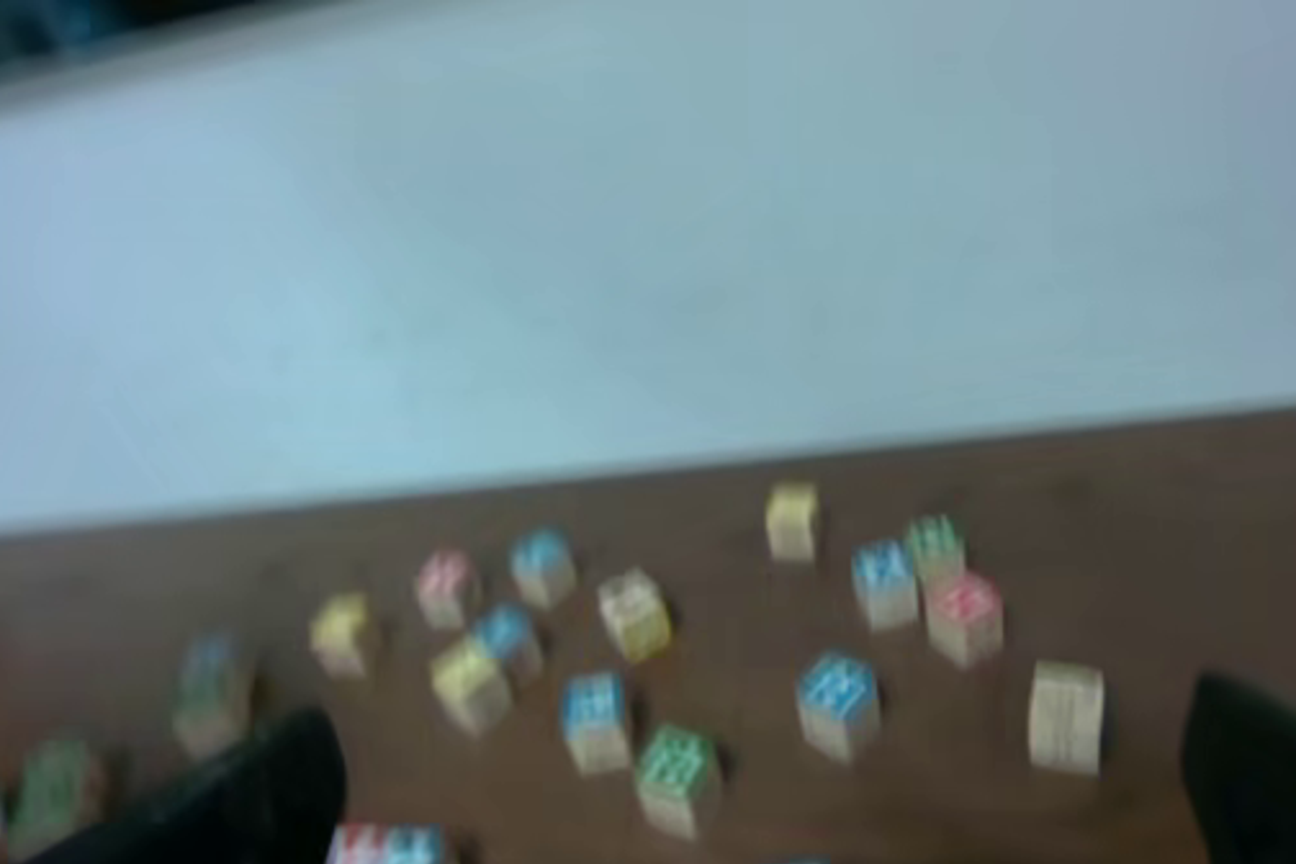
Operator: Wider than 30 mm? I mean the cube at pixel (677, 783). Yes or no?
Robot: yes
Operator: Length of the straight line joining the block at pixel (1065, 705) and the cube at pixel (677, 783)? Give it in millimeters.
Robot: 181
